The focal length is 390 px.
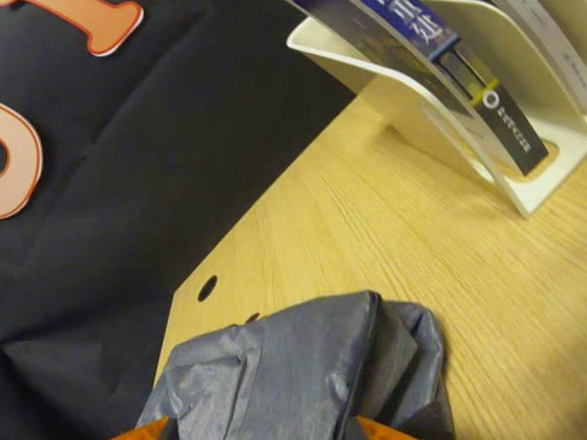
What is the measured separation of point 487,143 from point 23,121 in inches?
28.27

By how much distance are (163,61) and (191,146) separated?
0.19m

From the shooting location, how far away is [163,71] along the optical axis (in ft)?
1.97

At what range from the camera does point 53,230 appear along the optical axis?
69.3 centimetres

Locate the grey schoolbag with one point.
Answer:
(279,427)

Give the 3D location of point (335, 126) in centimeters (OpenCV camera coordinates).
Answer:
(8.0, -19.7, 68.9)

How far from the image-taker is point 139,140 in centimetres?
65.1

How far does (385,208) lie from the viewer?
394mm

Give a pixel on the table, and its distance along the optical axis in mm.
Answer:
(565, 329), 169 mm

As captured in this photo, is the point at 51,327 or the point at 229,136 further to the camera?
the point at 51,327

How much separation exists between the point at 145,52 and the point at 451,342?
0.65 metres

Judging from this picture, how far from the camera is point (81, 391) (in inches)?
33.52

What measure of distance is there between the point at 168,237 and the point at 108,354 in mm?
462

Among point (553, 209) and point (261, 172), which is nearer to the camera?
point (553, 209)

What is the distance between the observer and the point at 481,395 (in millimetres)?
182

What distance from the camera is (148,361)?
3.081ft

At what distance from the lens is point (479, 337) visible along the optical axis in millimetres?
213

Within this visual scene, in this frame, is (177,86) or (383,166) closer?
(383,166)

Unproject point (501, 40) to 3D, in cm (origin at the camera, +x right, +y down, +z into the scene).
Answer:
(15.0, -15.0, 21.8)
